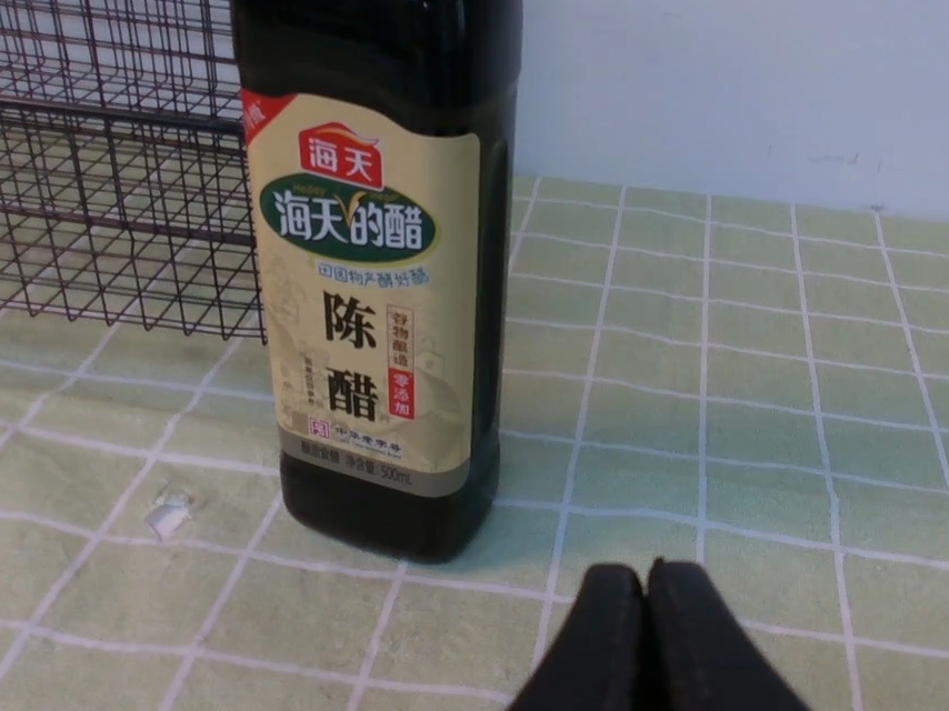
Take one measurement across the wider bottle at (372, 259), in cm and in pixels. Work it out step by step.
Actual size ≈ 7.0 cm
Endpoints: (256, 259), (507, 259)
Size in the image = 507 - 256 = 251 px
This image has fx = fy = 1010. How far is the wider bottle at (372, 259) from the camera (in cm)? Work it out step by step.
Depth = focal length · actual size / size in the image = 1010 · 7.0 / 251 = 28.2 cm
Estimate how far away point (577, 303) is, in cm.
48.2
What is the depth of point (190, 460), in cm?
36.6
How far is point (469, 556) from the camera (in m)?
0.345
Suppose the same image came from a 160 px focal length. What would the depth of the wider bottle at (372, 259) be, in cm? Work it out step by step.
Depth = focal length · actual size / size in the image = 160 · 7.0 / 251 = 4.5 cm
